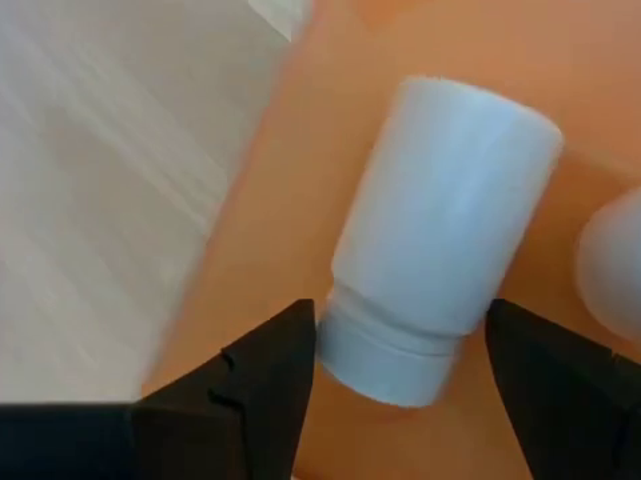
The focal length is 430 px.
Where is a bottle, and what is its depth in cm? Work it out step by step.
Position in the image: (466, 151)
Edge pixels: (365, 393), (491, 92)
Size in pixels = √((491 − 365)² + (393 − 92)²) = 326 px
True size ≈ 6.9 cm
Depth = focal length × true size ÷ size in pixels = 430 × 6.9 ÷ 326 = 9.1 cm
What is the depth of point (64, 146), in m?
0.165
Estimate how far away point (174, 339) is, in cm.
15.2
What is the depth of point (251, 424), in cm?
6.2
